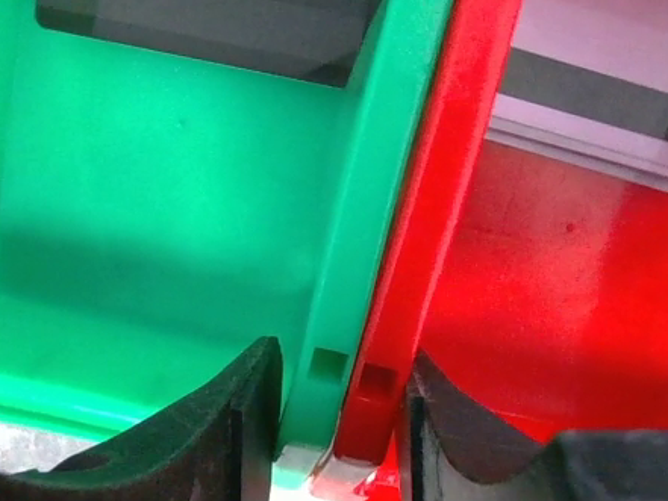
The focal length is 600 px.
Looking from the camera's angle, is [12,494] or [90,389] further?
[90,389]

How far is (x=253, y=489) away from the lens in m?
0.112

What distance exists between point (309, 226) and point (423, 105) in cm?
8.8

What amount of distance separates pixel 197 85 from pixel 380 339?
4.25 inches

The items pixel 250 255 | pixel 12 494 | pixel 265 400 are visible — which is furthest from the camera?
pixel 250 255

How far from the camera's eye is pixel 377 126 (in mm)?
102

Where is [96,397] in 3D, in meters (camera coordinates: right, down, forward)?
(-0.063, 0.039, 0.159)

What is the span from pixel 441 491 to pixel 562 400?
0.142 metres

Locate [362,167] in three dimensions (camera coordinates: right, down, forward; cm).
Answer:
(0.5, -1.4, 10.3)

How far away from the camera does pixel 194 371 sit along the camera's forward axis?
0.179m

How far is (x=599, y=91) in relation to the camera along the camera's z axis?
0.546ft

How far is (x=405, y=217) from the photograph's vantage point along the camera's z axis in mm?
102

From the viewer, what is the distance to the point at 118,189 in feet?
0.608

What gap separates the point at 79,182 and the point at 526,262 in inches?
5.55

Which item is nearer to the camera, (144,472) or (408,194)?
(144,472)

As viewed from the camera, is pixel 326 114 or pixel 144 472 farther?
pixel 326 114

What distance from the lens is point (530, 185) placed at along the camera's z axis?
0.183 m

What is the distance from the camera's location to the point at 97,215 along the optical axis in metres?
0.187

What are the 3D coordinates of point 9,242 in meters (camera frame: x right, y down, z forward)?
(-0.101, -0.002, 0.189)

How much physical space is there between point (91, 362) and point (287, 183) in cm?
7.7

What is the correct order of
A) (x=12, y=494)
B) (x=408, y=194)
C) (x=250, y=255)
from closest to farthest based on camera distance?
(x=12, y=494)
(x=408, y=194)
(x=250, y=255)

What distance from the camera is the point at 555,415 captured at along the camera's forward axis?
19.4cm

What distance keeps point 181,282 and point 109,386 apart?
0.129 feet
